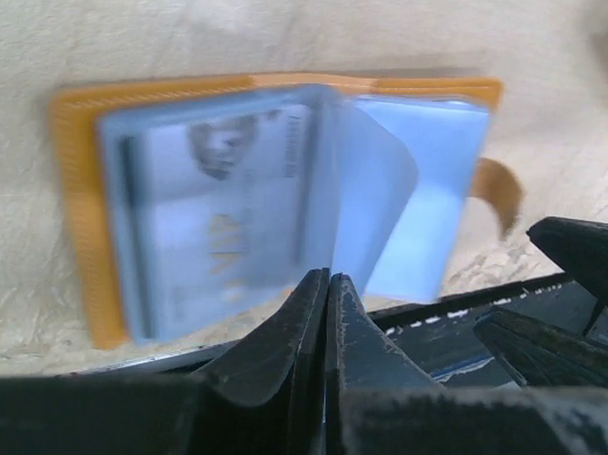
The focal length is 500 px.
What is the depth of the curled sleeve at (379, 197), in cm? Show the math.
Actual size ≈ 2.9 cm
Edge pixels: (340, 195), (409, 199)
Apparent size = √((409 − 340)² + (199 − 195)²) = 69 px
Depth = focal length × actual size ÷ apparent size = 500 × 2.9 ÷ 69 = 21.0 cm
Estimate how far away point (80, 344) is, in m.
0.183
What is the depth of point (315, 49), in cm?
16.5
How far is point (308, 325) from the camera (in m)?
0.098
